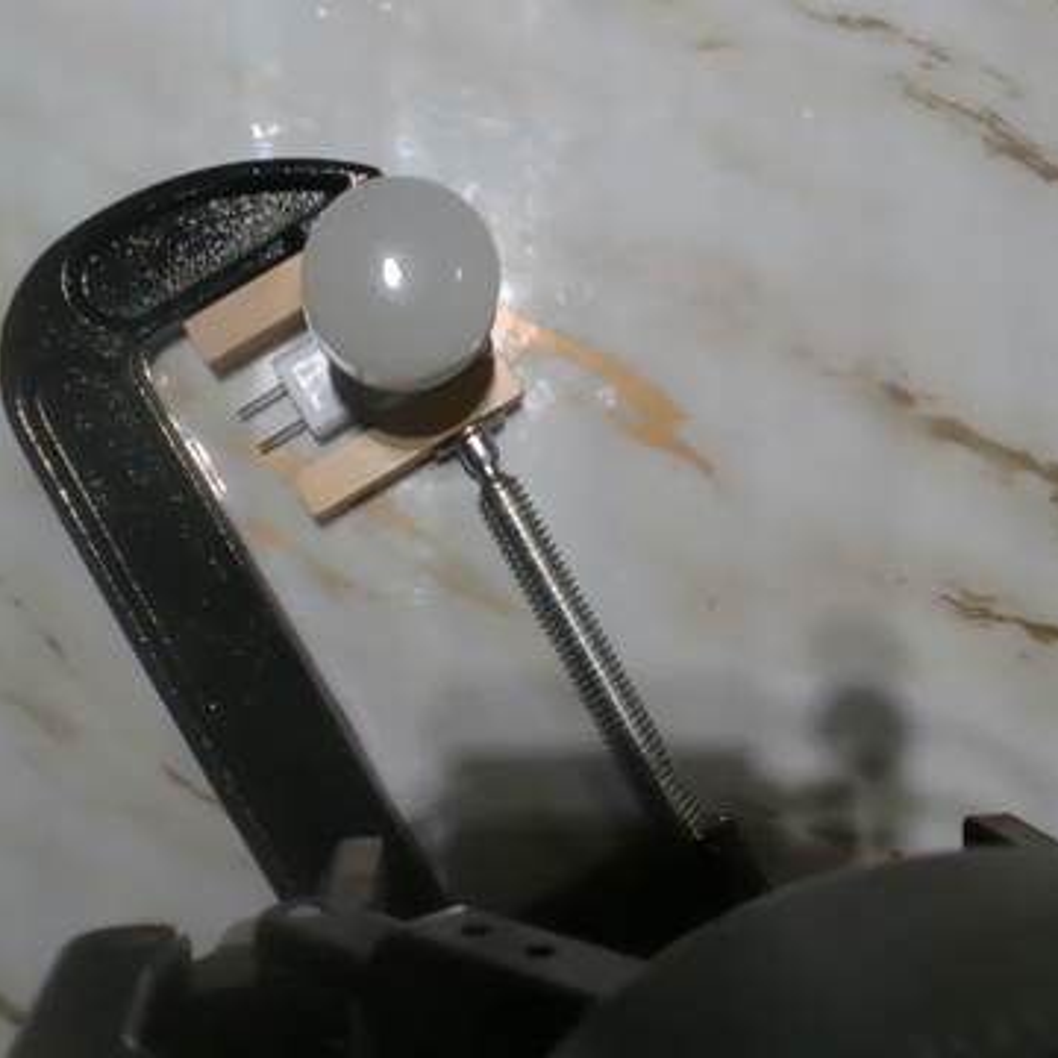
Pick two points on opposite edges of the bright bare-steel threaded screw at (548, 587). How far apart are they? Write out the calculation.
True span ≈ 14.4 cm
Opposite edges: (464, 436), (688, 836)
Span in the image = √((688 − 464)² + (836 − 436)²) = 458 px
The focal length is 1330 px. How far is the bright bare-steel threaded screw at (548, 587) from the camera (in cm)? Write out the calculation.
Distance from the camera = focal length × true span ÷ span in the image = 1330 × 14.4 ÷ 458 = 41.8 cm
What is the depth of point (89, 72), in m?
0.422
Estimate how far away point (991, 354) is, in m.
0.425
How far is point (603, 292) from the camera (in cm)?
42.4
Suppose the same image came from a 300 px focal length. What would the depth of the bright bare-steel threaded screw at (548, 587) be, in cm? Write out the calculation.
Distance from the camera = focal length × true span ÷ span in the image = 300 × 14.4 ÷ 458 = 9.4 cm
